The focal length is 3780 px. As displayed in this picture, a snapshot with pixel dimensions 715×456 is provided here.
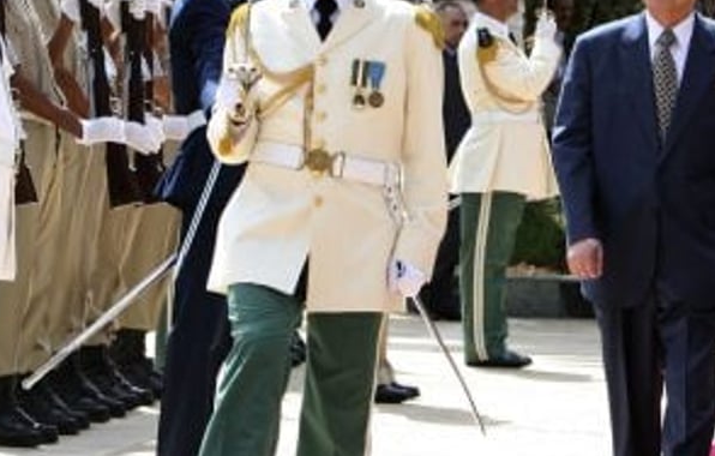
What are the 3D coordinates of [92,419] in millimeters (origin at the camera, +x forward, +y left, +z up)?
(15192, 1060, -767)

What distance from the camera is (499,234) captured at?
18.8 m

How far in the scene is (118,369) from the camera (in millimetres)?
16183

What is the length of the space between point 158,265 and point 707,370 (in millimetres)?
5249

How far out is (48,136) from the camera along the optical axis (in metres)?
14.6

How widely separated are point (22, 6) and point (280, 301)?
4155 millimetres

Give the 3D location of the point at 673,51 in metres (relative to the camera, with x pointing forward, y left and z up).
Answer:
(11.25, -0.94, 0.53)

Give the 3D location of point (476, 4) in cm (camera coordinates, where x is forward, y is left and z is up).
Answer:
(1888, -60, 112)

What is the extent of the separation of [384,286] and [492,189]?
888cm

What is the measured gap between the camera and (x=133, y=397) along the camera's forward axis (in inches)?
621

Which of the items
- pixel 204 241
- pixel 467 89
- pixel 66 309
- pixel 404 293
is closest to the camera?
pixel 404 293

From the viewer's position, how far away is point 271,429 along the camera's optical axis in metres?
10.2

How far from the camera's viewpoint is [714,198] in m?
11.1

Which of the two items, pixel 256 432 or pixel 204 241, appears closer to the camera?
pixel 256 432

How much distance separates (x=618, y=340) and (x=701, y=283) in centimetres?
33

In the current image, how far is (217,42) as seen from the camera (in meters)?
12.8

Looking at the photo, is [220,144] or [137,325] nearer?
[220,144]

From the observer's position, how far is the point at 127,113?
15.0m

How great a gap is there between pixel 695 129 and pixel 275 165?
162 centimetres

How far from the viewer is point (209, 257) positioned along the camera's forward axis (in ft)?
41.4

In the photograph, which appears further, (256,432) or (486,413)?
(486,413)

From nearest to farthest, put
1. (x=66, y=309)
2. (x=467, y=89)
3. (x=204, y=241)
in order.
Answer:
(x=204, y=241)
(x=66, y=309)
(x=467, y=89)

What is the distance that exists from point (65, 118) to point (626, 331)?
3527 millimetres
